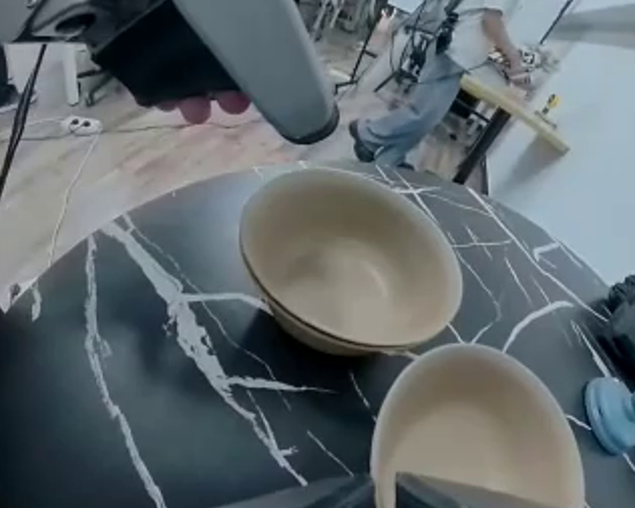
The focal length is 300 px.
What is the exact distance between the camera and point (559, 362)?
200 mm

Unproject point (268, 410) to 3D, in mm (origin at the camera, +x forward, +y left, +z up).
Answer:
(134, 26, -73)

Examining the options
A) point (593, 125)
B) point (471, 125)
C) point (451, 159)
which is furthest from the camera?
point (471, 125)

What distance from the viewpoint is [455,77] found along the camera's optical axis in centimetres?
128.7

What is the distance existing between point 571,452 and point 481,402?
57 millimetres

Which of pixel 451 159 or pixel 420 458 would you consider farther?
pixel 451 159

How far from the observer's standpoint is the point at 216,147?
5.033 feet

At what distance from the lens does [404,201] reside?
189 millimetres

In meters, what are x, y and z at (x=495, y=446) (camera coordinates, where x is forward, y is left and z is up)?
(0.123, -0.095, -0.103)

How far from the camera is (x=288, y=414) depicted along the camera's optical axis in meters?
0.135

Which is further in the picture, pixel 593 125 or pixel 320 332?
pixel 593 125

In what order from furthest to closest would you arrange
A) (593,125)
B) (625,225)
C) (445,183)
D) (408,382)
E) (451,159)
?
1. (451,159)
2. (593,125)
3. (625,225)
4. (445,183)
5. (408,382)

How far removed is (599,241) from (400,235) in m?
0.932

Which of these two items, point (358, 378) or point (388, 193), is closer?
point (358, 378)

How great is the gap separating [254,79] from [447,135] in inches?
119.09

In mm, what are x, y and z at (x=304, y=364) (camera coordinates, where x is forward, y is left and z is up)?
(155, 8, -58)

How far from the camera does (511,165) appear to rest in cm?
171.9

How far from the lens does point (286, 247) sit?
0.180 meters

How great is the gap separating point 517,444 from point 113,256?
25.6 centimetres

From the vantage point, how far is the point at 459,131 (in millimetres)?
2828

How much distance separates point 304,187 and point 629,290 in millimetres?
411

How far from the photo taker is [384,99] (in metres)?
2.793

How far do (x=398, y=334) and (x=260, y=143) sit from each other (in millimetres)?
1673
